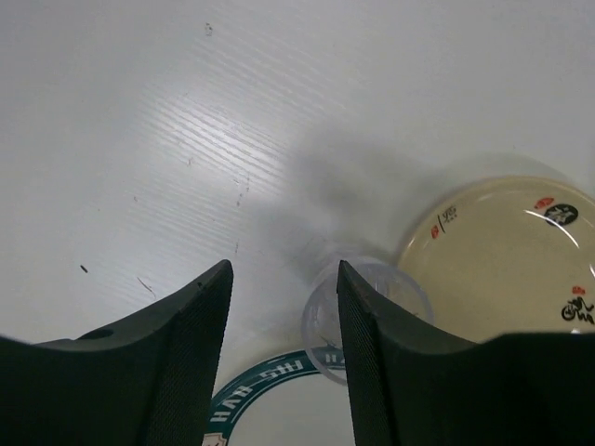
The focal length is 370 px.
<question>How far is the spot at <351, 424> from me, looking through this camera?</question>
<answer>Around 9.9 cm.</answer>
<question>Less than 16 cm between the lens and the spot at <465, 126>? (Y/N)</question>
<answer>N</answer>
<question>How far does the spot at <388, 232> sit from the spot at <519, 120>?</question>
<answer>10.7 cm</answer>
<question>Depth estimate for the spot at <185, 183>, please.</question>
<answer>It's roughly 23.6 cm from the lens.</answer>
